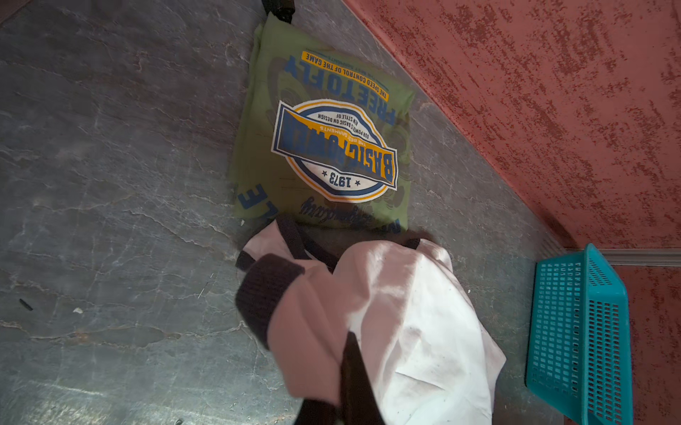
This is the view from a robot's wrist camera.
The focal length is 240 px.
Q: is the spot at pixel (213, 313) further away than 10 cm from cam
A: Yes
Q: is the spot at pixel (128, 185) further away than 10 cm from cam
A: Yes
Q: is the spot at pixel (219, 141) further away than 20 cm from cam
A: Yes
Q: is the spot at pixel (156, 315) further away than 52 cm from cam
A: No
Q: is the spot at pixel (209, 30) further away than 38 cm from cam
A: No
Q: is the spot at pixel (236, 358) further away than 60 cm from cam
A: No
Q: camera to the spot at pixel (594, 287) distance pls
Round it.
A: 63 cm
